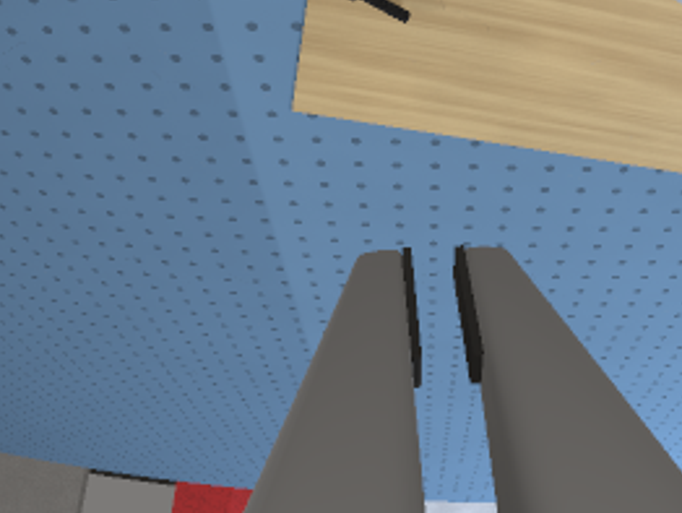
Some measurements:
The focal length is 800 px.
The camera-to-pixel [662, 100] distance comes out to 25.5cm.
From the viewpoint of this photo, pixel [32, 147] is 31.6cm away.
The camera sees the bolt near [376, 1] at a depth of 22.4cm.
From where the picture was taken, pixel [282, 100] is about 27.5cm away.
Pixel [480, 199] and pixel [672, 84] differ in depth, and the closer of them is pixel [672, 84].
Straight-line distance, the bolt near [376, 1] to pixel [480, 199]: 11.7cm.
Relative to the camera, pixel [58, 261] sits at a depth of 40.8cm.
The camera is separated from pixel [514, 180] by 30.5cm.
